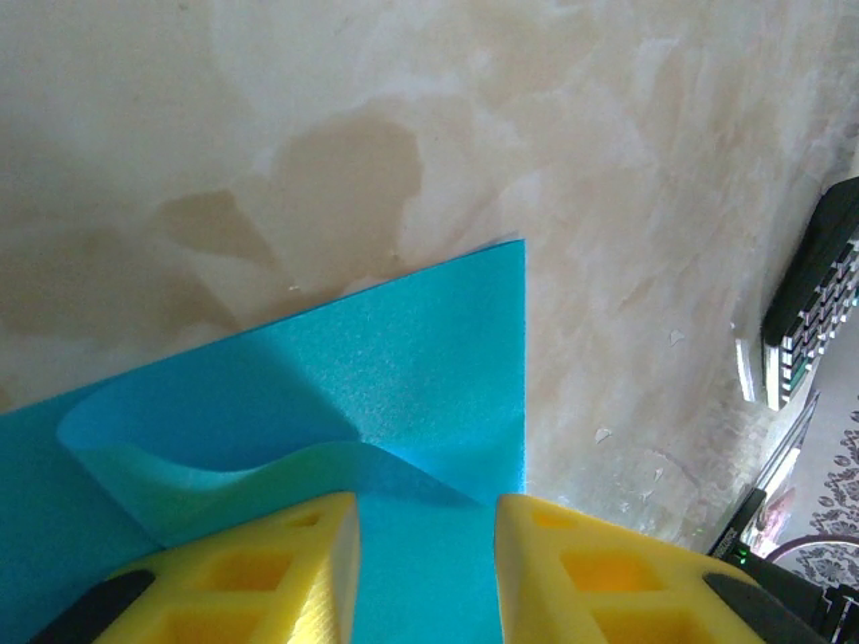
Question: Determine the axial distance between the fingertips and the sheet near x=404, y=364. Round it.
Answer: approx. 1 centimeter

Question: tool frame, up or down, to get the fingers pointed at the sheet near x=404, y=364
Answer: up

